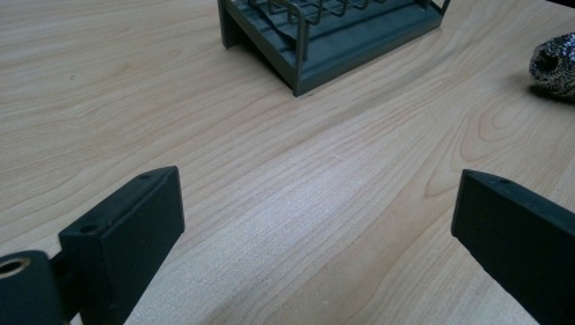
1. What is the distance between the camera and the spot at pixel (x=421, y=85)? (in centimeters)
approximately 24.1 cm
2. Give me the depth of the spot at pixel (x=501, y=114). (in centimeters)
approximately 22.3 cm
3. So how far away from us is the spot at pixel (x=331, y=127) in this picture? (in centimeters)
approximately 19.7 cm
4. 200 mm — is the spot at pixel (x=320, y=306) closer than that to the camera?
yes
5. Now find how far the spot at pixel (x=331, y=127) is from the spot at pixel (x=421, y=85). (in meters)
approximately 0.100 m
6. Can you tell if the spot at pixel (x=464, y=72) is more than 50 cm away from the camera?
no
